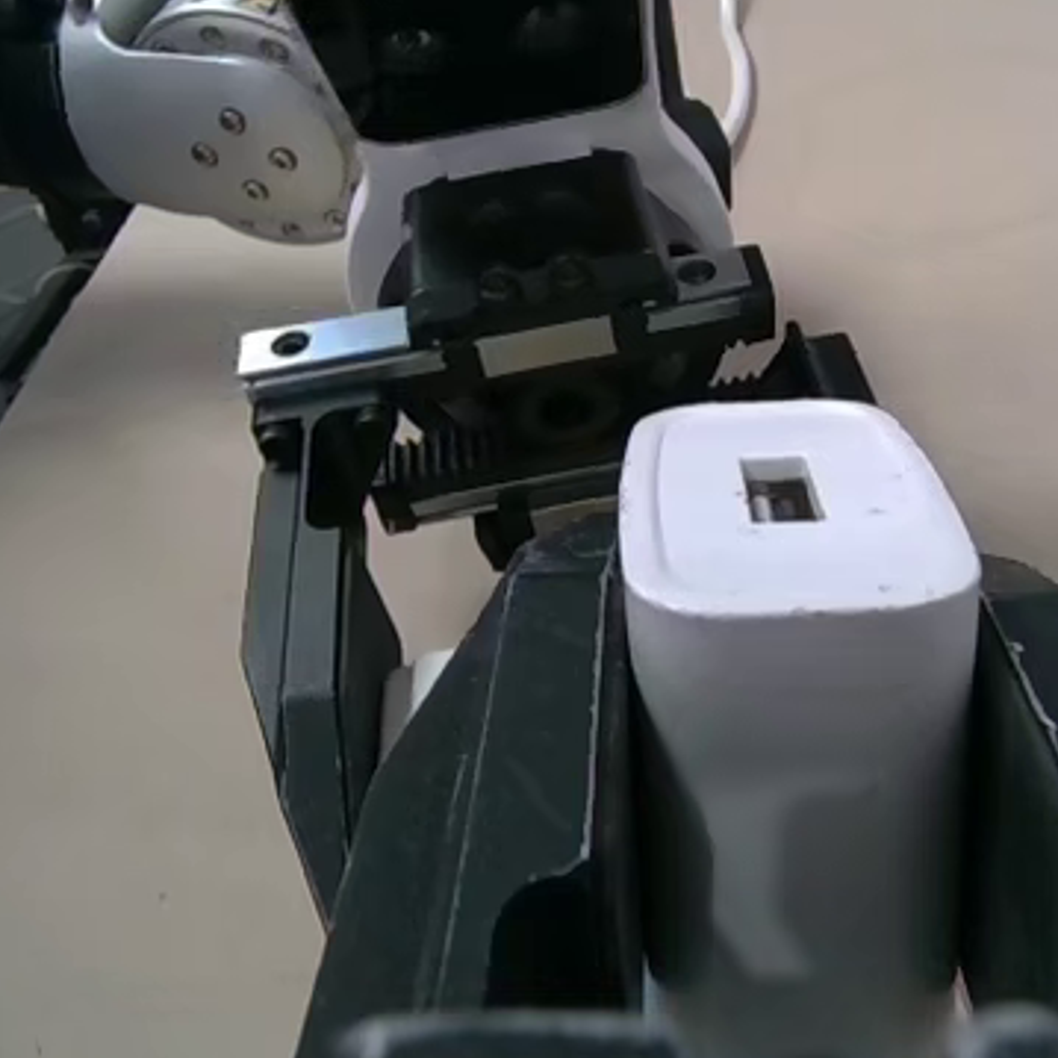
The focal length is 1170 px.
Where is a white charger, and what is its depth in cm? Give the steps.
Location: (797, 552)
Endpoints: (646, 760), (959, 760)
Size in pixels = 959 - 646 = 313 px
Actual size ≈ 1.9 cm
Distance = focal length × actual size / size in pixels = 1170 × 1.9 / 313 = 7.1 cm
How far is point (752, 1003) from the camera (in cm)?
7.5
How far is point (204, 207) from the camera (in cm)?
26.5
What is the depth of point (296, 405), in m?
0.154
